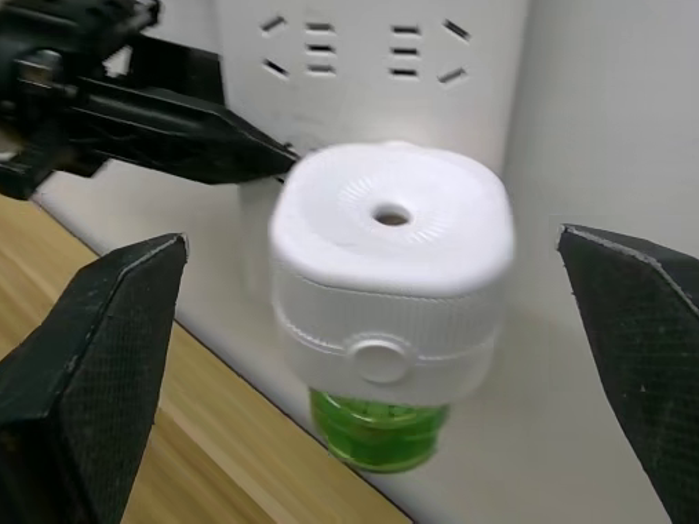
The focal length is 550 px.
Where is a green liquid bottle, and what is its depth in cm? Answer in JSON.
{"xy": [379, 429], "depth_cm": 13.9}
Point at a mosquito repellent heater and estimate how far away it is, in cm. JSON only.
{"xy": [389, 254], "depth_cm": 11.1}
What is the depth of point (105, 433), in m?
0.07
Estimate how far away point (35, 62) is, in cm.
16.0
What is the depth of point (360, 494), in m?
0.33
